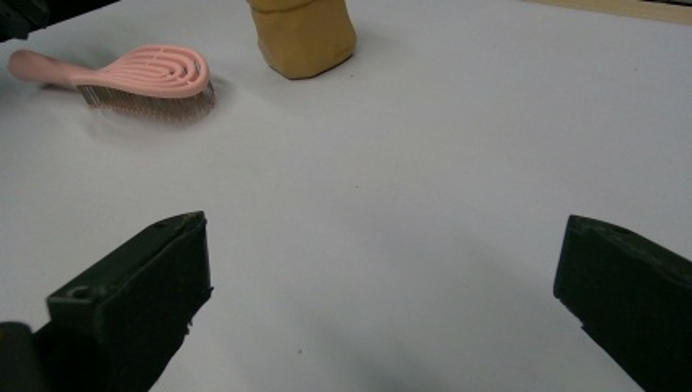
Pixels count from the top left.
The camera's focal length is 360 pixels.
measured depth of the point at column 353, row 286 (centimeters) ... 16.9
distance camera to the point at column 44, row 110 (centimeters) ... 33.8
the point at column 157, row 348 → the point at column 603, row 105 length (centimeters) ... 27.1
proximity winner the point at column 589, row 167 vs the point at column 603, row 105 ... point at column 589, row 167
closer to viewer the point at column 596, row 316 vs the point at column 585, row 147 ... point at column 596, row 316
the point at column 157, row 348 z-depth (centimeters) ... 6.8
